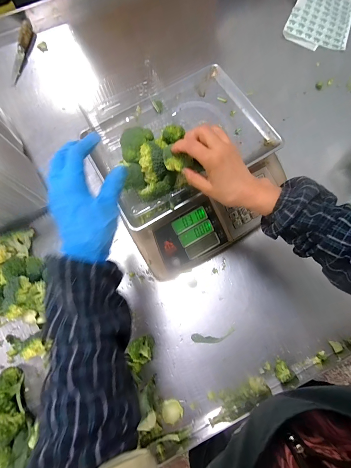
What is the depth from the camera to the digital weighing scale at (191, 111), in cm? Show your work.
Edges: (107, 80), (206, 261)
Physical size parallel to the image plane: about 43.7 cm
Size in pixels = sqrt((206 - 107)^2 + (261 - 80)^2) = 206 px
Focal length: about 250 px
Distance from the camera = focal length * physical size / size in pixels = 250 * 43.7 / 206 = 53.0 cm
